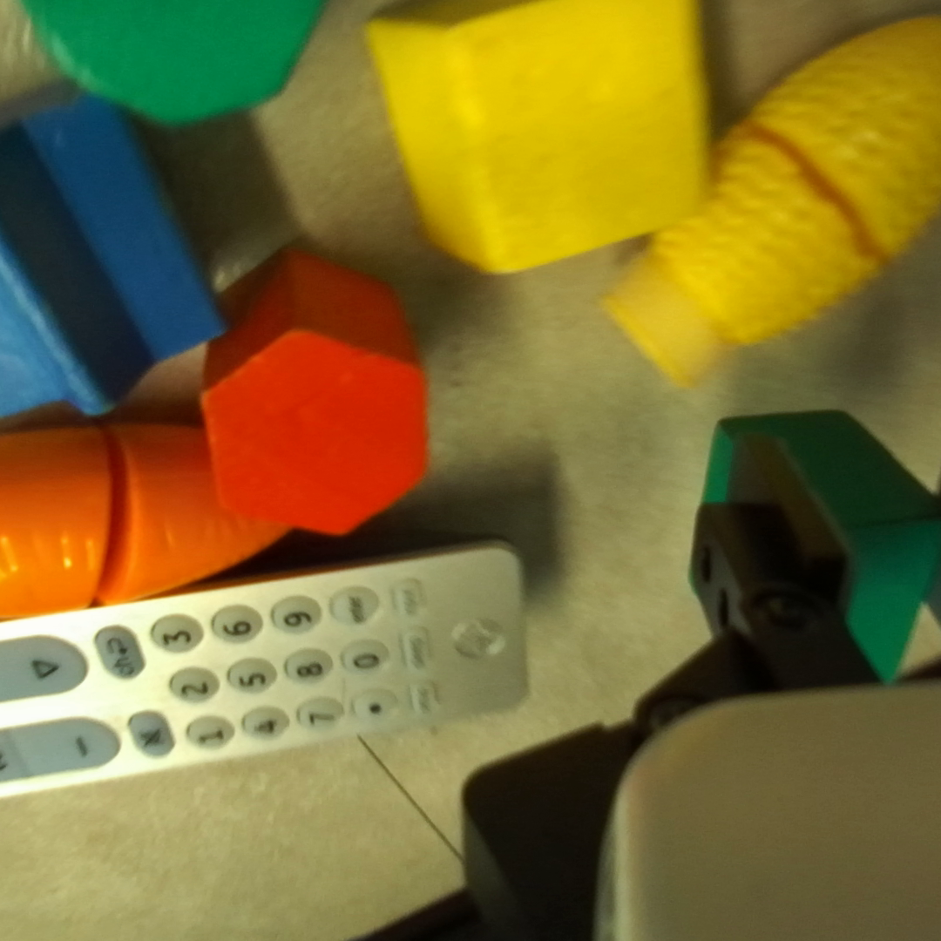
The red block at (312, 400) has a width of 3.5 cm.
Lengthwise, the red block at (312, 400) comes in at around 5.0 cm.
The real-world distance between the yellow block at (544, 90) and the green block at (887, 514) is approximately 8.9 cm.
